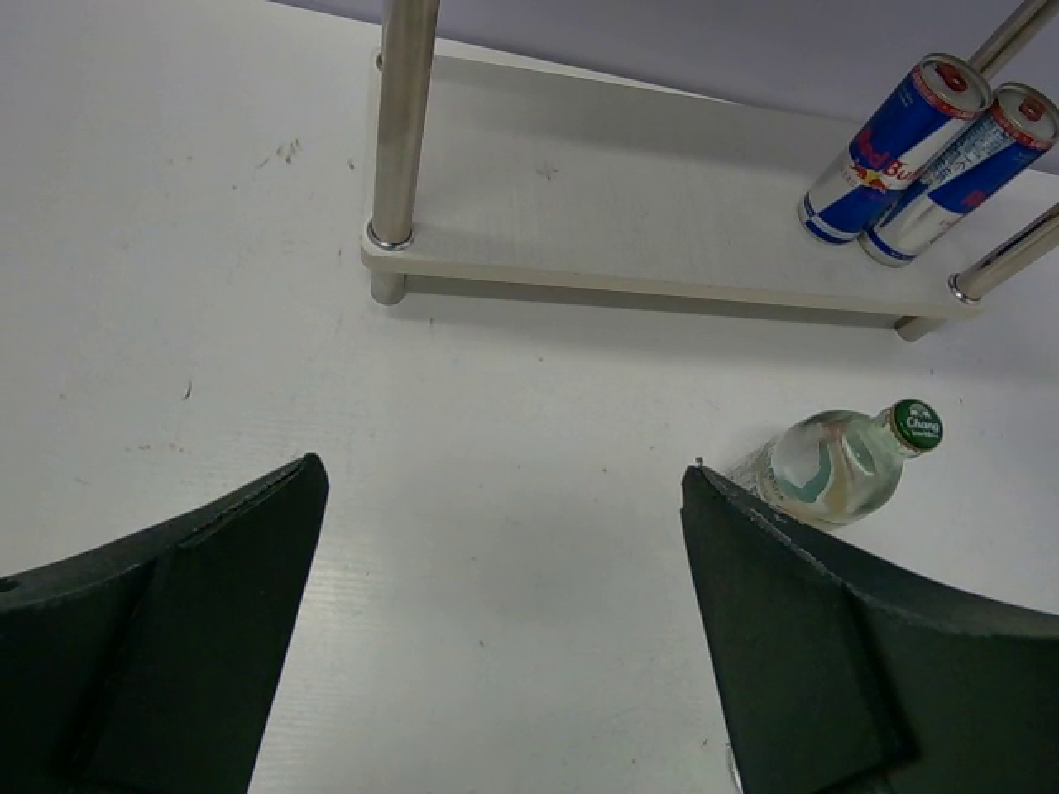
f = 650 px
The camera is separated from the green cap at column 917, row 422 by 315 millimeters.
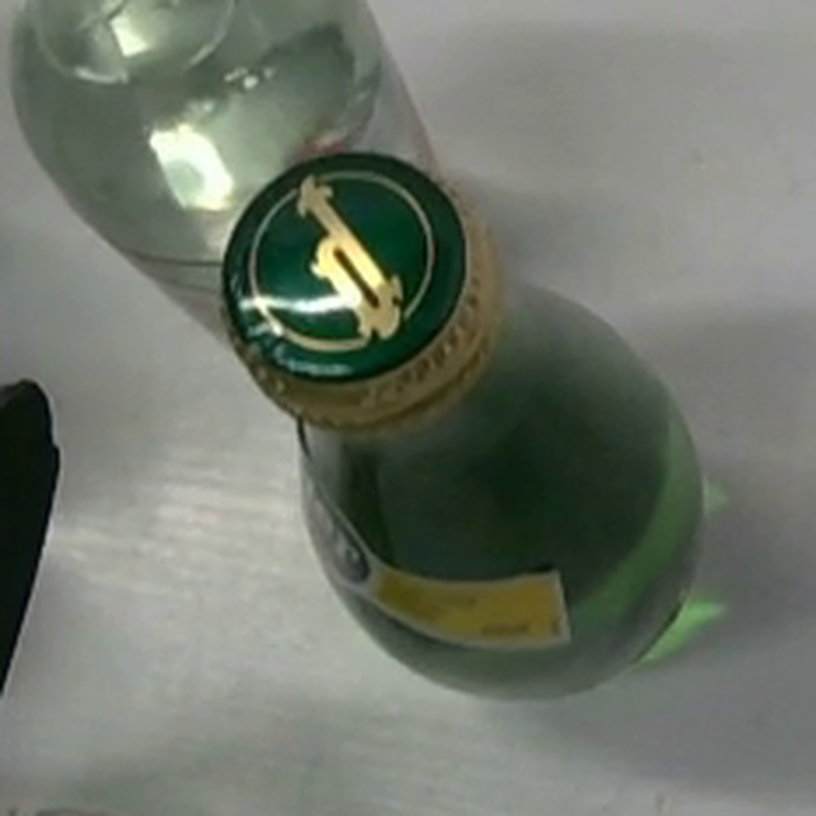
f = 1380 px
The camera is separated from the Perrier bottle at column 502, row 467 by 172 millimeters.
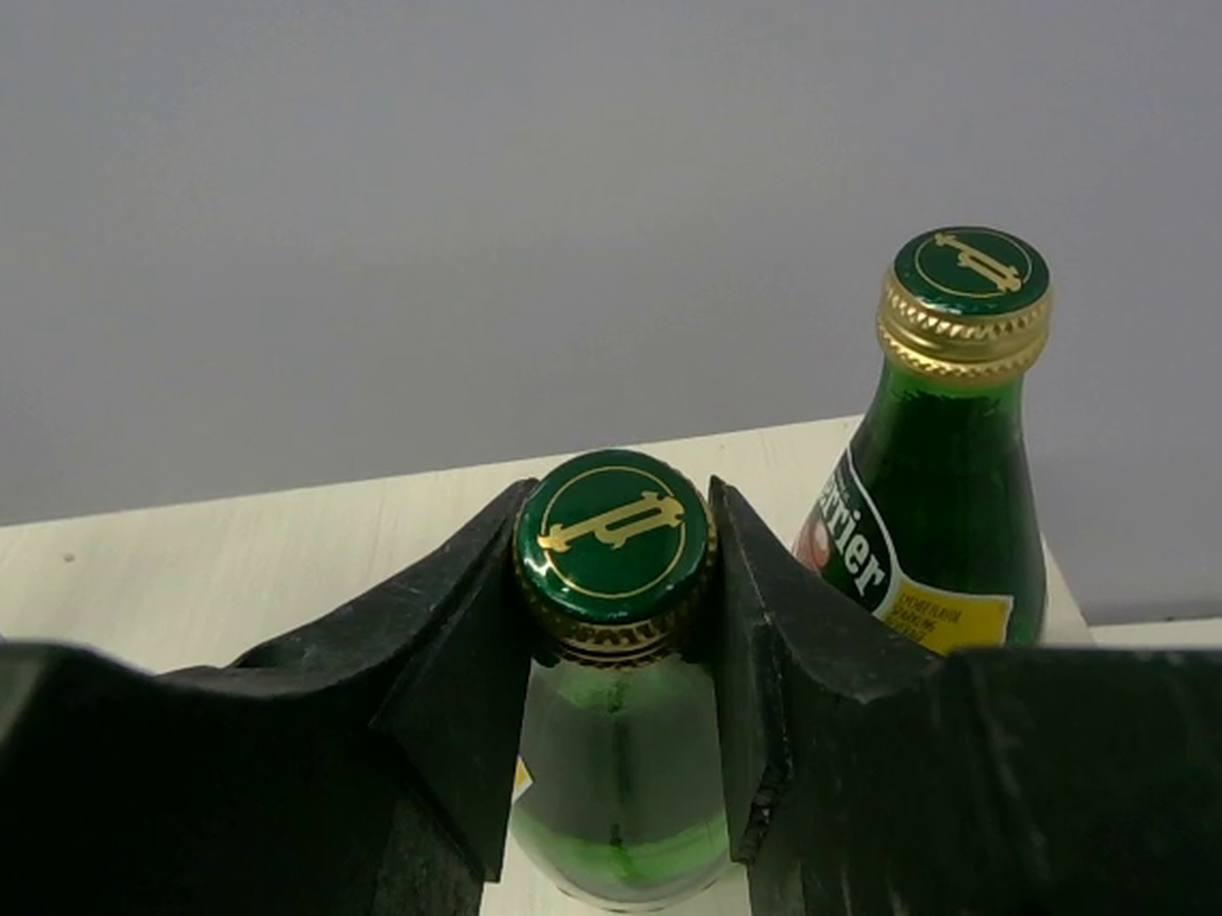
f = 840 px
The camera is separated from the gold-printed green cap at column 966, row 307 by 134 millimeters.
